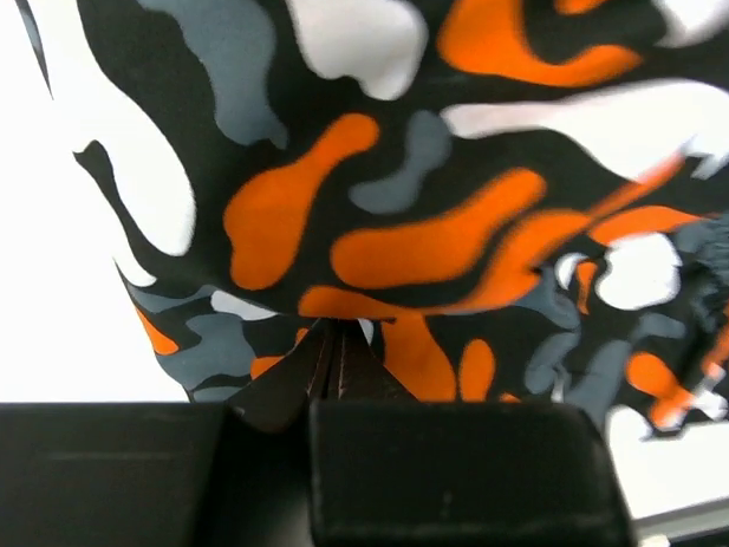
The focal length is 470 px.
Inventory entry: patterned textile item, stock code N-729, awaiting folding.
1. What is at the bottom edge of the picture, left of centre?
Your gripper's fingers
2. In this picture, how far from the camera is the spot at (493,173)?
10.0 centimeters.
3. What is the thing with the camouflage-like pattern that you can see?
It is a piece of patterned fabric.
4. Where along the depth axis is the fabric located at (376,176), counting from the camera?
9.8 centimeters.
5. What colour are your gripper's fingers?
Black
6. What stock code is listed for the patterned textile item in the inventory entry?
The stock code listed is N-729.
